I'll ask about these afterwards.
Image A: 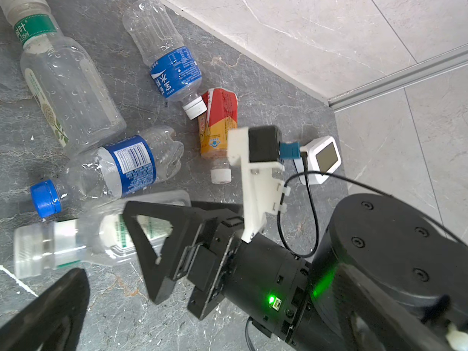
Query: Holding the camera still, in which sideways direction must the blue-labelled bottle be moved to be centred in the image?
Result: right
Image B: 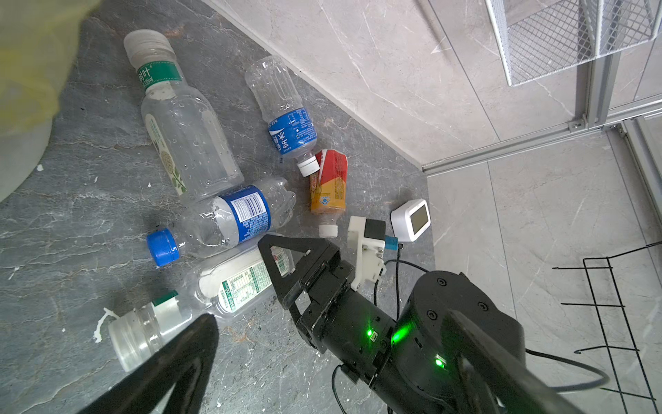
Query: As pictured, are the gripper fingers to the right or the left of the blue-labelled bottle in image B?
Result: right
